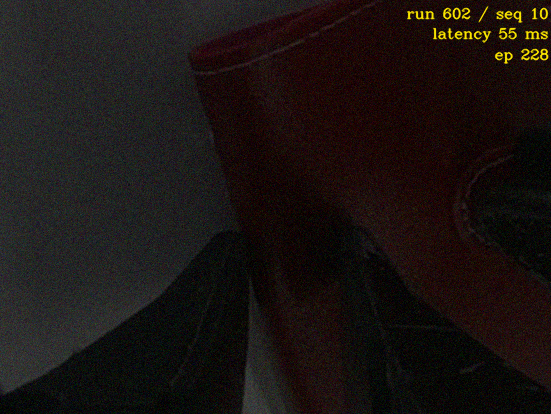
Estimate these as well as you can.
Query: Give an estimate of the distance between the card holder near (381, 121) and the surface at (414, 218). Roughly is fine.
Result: 2 centimetres
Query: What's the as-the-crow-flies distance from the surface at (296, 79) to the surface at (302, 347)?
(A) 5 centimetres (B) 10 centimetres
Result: (A)
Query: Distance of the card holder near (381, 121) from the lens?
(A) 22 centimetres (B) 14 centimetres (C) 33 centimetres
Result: (B)
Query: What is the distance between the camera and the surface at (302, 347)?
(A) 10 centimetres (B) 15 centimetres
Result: (B)
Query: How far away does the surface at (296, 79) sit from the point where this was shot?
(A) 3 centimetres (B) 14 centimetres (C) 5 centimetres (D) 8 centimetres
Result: (B)
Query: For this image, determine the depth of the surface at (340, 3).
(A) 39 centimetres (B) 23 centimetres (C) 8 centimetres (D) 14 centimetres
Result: (D)
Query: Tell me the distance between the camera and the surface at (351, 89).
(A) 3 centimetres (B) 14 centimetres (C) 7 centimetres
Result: (B)
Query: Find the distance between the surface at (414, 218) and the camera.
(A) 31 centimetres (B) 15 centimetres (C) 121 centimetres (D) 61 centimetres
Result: (B)
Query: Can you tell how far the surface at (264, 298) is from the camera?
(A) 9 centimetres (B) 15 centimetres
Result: (B)
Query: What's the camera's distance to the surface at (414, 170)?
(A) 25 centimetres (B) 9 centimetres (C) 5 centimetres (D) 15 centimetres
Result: (D)
